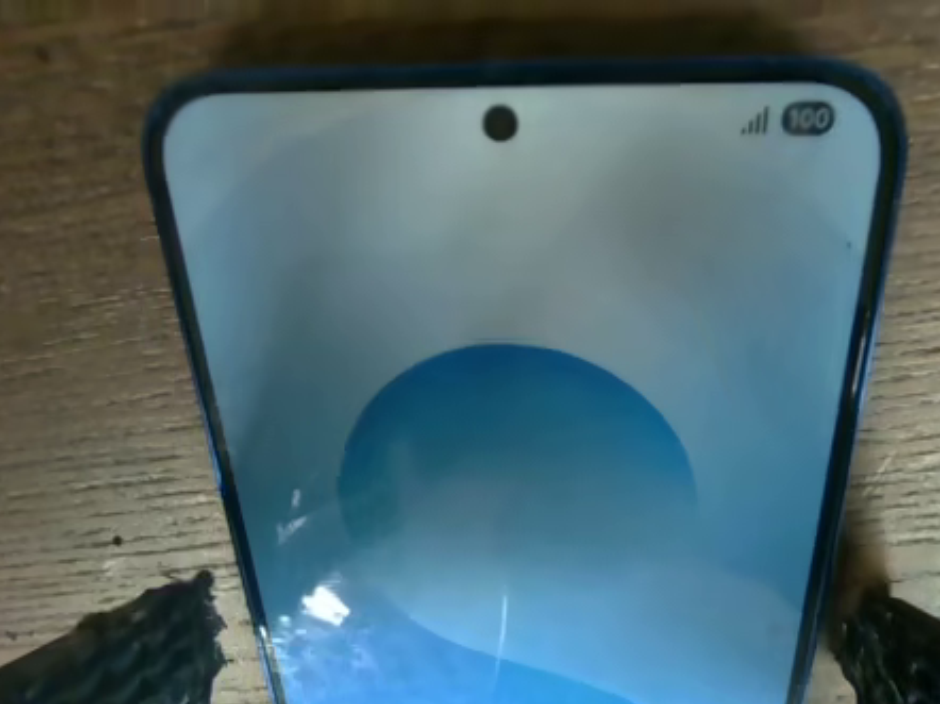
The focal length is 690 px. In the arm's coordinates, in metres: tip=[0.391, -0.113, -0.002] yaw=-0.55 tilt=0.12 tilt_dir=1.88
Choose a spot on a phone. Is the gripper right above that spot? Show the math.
Phone: at (528, 264)
Where the gripper would land: (538, 628)
Gap right in the image ≈ -0.002 m
Gap up in the image ≈ 0.051 m
Image right, in the arm's axes = (cos(yaw), sin(yaw)) = (cos(-0.55), sin(-0.55)) = (0.853, -0.523)
Image up, in the arm's axes = (-sin(yaw), cos(yaw)) = (0.523, 0.853)
Move = gap right × image right + gap up × image up = -0.002 × (0.853, -0.523) + 0.051 × (0.523, 0.853) = (0.025, 0.045) m
Target = tip + move = (0.391, -0.113) + (0.025, 0.045) = (0.416, -0.068) m
Length of the move = √(0.025² + 0.045²) = 0.051 m
Lined up (within 0.02 m)? 0.051 ≥ 0.02, so no
